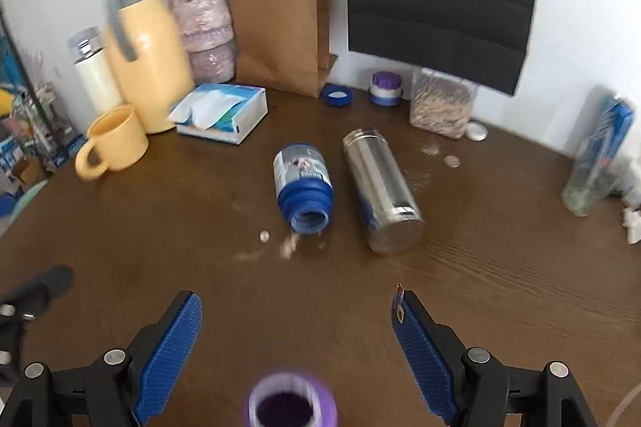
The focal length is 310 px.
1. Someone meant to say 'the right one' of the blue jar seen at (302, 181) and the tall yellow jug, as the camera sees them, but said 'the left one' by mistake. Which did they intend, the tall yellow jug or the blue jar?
the blue jar
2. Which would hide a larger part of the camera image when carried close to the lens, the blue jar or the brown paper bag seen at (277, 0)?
the brown paper bag
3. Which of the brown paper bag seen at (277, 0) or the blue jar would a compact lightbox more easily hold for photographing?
the blue jar
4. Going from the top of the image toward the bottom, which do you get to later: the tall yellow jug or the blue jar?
the blue jar
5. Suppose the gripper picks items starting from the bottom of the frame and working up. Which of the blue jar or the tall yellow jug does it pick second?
the tall yellow jug
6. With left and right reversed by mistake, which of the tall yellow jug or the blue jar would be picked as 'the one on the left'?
the blue jar
